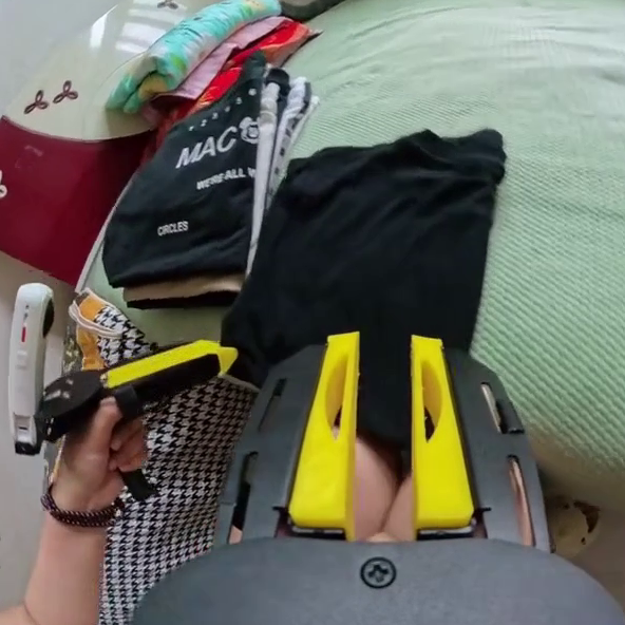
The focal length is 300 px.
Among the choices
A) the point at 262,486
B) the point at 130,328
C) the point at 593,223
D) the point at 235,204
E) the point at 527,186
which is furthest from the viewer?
the point at 130,328

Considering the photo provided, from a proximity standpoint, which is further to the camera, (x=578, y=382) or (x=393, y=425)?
(x=393, y=425)

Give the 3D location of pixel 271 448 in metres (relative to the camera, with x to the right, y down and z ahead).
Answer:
(-0.012, 0.035, 0.075)

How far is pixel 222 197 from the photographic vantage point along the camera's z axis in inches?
13.45

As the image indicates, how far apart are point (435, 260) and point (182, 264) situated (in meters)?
0.285

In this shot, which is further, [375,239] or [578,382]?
[375,239]

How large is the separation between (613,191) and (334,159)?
291 millimetres

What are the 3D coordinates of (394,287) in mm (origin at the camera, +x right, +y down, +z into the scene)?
(67, -22, 239)

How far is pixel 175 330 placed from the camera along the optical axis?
0.450 m

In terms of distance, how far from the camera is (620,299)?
0.446 ft

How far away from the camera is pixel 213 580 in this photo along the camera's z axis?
0.043m

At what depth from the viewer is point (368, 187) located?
0.287 m

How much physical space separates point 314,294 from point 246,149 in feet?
0.674

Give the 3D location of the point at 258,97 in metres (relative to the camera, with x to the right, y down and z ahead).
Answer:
(-0.086, -0.278, 0.340)

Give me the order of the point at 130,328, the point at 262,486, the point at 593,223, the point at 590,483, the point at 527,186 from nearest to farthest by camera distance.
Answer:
the point at 262,486, the point at 590,483, the point at 593,223, the point at 527,186, the point at 130,328

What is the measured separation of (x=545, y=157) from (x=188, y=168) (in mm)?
423

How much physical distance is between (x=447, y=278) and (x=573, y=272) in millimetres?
102

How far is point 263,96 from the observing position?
34.3 centimetres

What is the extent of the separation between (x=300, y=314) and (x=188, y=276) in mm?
163

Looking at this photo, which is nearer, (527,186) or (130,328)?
(527,186)

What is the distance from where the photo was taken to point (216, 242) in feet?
1.124

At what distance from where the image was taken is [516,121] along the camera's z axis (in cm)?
23.8

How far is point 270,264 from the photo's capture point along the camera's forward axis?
0.324 meters
